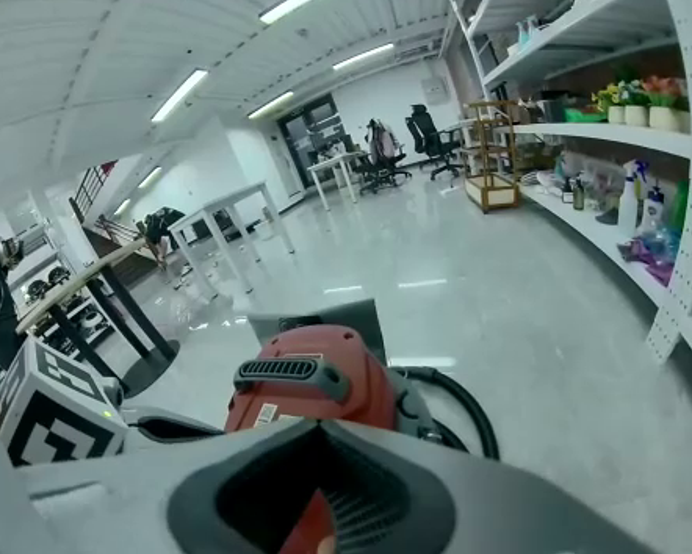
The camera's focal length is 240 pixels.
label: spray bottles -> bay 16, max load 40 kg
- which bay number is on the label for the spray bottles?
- The label says bay 16.
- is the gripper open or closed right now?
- can't tell, jaws aren't clearly visible
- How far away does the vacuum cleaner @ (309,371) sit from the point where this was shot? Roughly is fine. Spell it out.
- twenty-three centimetres
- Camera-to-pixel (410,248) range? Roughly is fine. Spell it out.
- one hundred fifty-six centimetres
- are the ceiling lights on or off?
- The ceiling lights are on.
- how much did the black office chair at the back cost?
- can't tell from the photo
